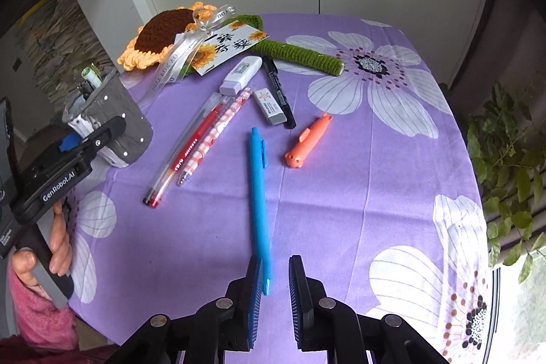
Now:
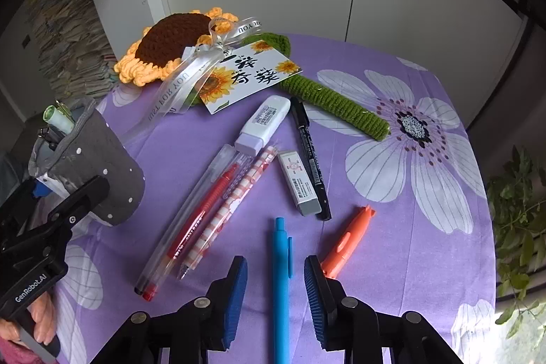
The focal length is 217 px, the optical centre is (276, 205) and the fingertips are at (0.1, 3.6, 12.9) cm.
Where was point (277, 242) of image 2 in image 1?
[253, 143]
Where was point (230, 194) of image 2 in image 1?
[218, 120]
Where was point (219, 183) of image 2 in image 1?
[210, 116]
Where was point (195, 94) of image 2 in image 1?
[187, 65]
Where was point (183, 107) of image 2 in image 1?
[179, 77]
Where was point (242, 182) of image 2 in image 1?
[226, 112]
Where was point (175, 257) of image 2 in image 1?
[177, 169]
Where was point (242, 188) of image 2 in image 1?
[226, 115]
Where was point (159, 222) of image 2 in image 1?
[164, 152]
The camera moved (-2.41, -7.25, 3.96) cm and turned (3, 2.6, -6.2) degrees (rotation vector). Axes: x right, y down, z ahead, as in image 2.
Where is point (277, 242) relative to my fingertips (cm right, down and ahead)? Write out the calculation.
In image 1: (253, 143)
Lens distortion: small
Corrected for the turn = (253, 143) rotated by (-3, -2.6, 6.2) degrees = (250, 152)
Shift in y = 152 - 242 = -90 px
Pixels from centre = 152 - 205 = -53 px
Depth = (focal length * move down - pixels from centre * move ahead) / shift = (217 * (-7.25) - (-53) * 3.96) / (-90) = (-1573.25 - (-209.88)) / (-90) = -1363.37 / (-90) = 15.1 cm
Right of the camera = (x - centre x) * depth / focal length = (277 - 276) * 15.1 / 217 = 0.1 cm
Down from the camera = (y - centre y) * depth / focal length = (242 - 205) * 15.1 / 217 = 2.6 cm
Offset = (right, down, depth) - fingertips = (0.1, 2.6, 15.1) - (0.1, 3.6, 12.9) = (0.0, -1.0, 2.2) cm
Between the fingers? no
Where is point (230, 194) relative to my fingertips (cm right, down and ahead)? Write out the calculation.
In image 1: (218, 120)
Lens distortion: too large to triangulate
Estimated depth ≈ 16.5 cm
Right of the camera = (x - centre x) * depth / focal length = (230 - 276) * 16.5 / 217 = -3.5 cm
Down from the camera = (y - centre y) * depth / focal length = (194 - 205) * 16.5 / 217 = -0.8 cm
Offset = (right, down, depth) - fingertips = (-3.5, -0.8, 16.5) - (0.1, 3.6, 12.9) = (-3.6, -4.4, 3.6) cm
Between the fingers? no
